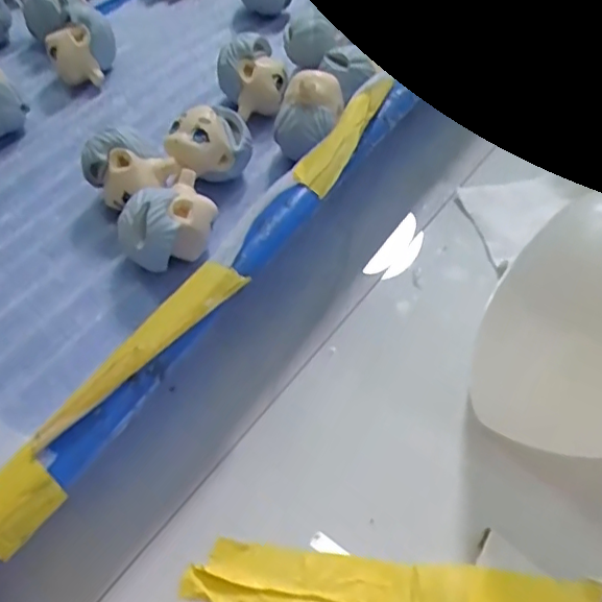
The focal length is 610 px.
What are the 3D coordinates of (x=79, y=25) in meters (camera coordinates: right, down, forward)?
(-0.080, -0.099, 0.220)

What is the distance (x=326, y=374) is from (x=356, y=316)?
0.020 m

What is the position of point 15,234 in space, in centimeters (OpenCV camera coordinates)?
(-8.9, -2.1, 19.1)

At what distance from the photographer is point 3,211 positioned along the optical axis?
0.195 meters

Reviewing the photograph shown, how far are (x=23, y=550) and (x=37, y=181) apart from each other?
0.420 feet

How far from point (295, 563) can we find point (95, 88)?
0.182 metres

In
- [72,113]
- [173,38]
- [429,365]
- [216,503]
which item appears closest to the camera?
[216,503]

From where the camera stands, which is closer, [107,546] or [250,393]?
[107,546]

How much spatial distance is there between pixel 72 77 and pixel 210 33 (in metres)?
0.060

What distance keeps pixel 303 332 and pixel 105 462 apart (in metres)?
0.065

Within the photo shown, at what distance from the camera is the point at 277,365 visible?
0.535 feet

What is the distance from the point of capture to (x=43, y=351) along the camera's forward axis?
166 mm

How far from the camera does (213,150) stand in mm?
187

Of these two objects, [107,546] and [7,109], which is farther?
[7,109]

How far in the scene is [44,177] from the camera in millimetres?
204

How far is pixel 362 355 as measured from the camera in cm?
16.9

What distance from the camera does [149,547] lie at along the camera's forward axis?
13.8 cm

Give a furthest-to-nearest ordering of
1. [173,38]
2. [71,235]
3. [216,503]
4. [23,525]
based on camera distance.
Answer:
1. [173,38]
2. [71,235]
3. [216,503]
4. [23,525]

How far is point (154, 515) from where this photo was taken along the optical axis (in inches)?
5.46

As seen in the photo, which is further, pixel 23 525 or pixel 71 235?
pixel 71 235

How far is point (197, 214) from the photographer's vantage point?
17.2 cm

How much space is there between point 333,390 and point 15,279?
9.9 centimetres

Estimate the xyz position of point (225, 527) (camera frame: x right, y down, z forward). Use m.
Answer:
(-0.017, 0.052, 0.140)
